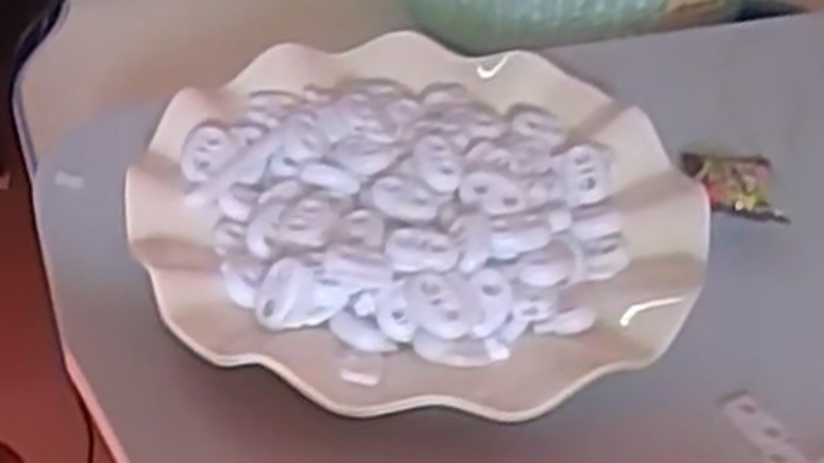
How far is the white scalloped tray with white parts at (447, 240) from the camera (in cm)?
40.2
